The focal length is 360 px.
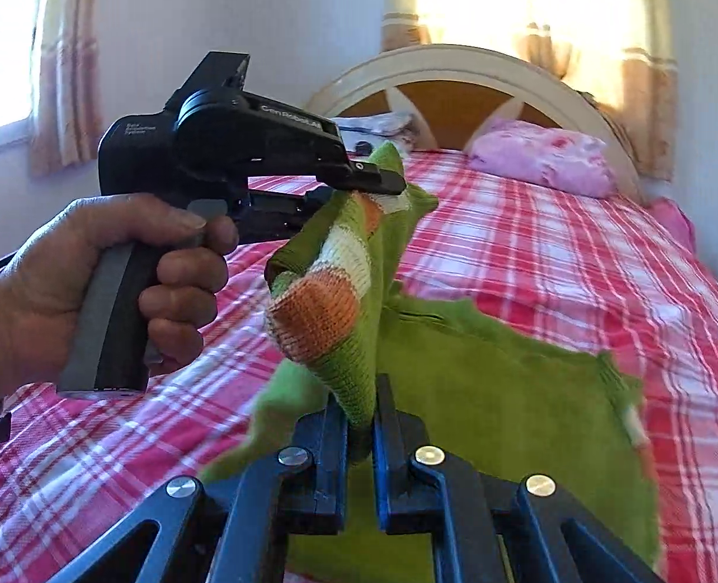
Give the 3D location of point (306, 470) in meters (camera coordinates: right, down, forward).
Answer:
(-0.011, 0.039, 0.071)

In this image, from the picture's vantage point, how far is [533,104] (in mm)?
1307

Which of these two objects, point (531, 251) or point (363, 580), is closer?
point (363, 580)

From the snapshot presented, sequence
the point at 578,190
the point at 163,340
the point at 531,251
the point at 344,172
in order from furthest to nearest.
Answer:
the point at 578,190
the point at 531,251
the point at 344,172
the point at 163,340

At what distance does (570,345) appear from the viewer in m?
0.32

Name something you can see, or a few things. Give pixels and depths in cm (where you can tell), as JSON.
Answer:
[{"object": "small green knitted sweater", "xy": [498, 415], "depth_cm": 22.9}, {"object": "cuff", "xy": [319, 310]}, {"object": "arched cream headboard", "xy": [468, 69], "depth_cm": 135.4}, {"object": "red-and-white plaid bedsheet", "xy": [615, 287], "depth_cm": 44.3}, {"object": "pink pillow", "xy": [545, 159], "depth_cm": 106.9}]

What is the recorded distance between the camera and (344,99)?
1646 mm

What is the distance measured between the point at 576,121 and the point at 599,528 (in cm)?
170.4

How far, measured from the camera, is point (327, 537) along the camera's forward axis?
15.2 centimetres

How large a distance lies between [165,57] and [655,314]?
2.19 metres

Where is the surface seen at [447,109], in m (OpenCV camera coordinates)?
(0.412, -0.839, 1.485)

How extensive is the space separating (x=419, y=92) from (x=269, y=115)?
5.358 ft

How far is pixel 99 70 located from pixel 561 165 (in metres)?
1.94

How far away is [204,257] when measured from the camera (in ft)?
0.47

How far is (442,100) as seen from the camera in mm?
1475

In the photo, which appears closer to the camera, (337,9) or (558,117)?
(558,117)

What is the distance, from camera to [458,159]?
4.495ft

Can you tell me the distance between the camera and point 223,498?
0.06 m
